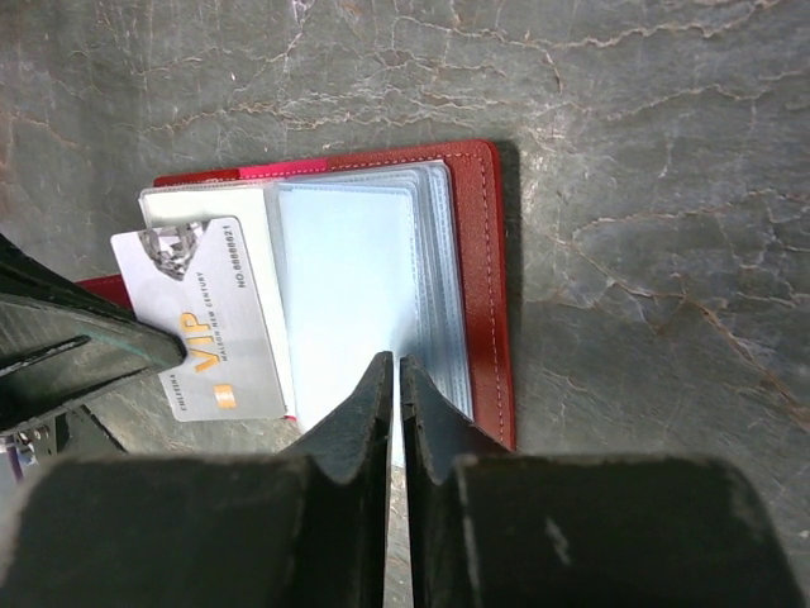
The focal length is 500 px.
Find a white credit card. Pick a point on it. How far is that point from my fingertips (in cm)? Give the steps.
Where the fingertips would meet: pixel (395, 364), depth ≈ 14.9 cm
White credit card: pixel (186, 272), depth ≈ 19.4 cm
Forward = object depth - fingertip depth = 19.4 - 14.9 = 4.5 cm
Right of the fingertips ≈ -8.3 cm
Down from the fingertips ≈ -3.0 cm
Straight-line distance = sqrt(forward^2 + right^2 + down^2) = sqrt(4.5^2 + (-8.3)^2 + (-3.0)^2) = 9.9 cm
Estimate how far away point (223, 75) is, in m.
0.18
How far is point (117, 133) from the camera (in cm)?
23.2
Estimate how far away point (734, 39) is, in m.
0.10
